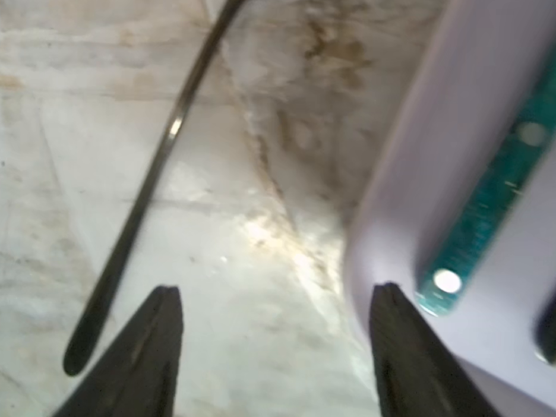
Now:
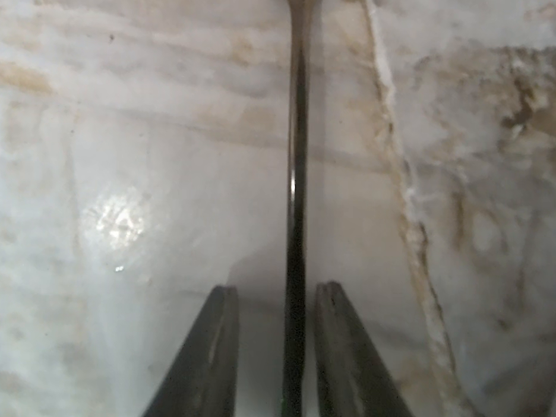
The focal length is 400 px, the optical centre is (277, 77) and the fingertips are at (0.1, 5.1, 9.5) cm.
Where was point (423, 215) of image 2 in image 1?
[260, 129]
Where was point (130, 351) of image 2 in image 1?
[97, 240]
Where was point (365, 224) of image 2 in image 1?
[223, 141]
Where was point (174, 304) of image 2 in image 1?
[115, 208]
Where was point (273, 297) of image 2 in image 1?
[173, 196]
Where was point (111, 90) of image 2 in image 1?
[55, 79]
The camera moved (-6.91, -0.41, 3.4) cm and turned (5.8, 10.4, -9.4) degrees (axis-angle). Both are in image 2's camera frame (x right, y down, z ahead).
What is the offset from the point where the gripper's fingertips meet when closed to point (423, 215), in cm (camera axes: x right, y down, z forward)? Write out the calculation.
Same point in image 1: (260, 129)
Lens distortion: small
Without the rotation = (260, 129) rotated by (-5.8, -10.4, 9.4) degrees = (173, 163)
Disparity in x = 173 - 423 = -250 px
Pixels from centre = 173 - 277 = -104 px
Depth = (focal length * move right - pixels from centre * move ahead) / disparity = (400 * (-6.91) - (-104) * 3.4) / (-250) = (-2764 - (-353.6)) / (-250) = -2410.4 / (-250) = 9.6 cm
Right of the camera ~ 3.5 cm
Down from the camera ~ 3.1 cm
Offset = (right, down, depth) - fingertips = (3.5, 3.1, 9.6) - (0.1, 5.1, 9.5) = (3.4, -2.0, 0.1) cm
Between the fingers? maybe
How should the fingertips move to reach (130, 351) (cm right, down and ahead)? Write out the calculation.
Same point in image 1: (97, 240)
Lens distortion: small
Without the rotation = (97, 240) rotated by (-5.8, -10.4, 9.4) degrees = (-44, 268)
Disparity in x = -44 - 130 = -174 px
Pixels from centre = -44 - 277 = -321 px
Depth = (focal length * move right - pixels from centre * move ahead) / disparity = (400 * (-6.91) - (-321) * 3.4) / (-174) = (-2764 - (-1091.4)) / (-174) = -1672.6 / (-174) = 9.6 cm
Right of the camera ~ -3.5 cm
Down from the camera ~ 6.1 cm
Offset = (right, down, depth) - fingertips = (-3.5, 6.1, 9.6) - (0.1, 5.1, 9.5) = (-3.6, 1.0, 0.1) cm
Between the fingers? maybe
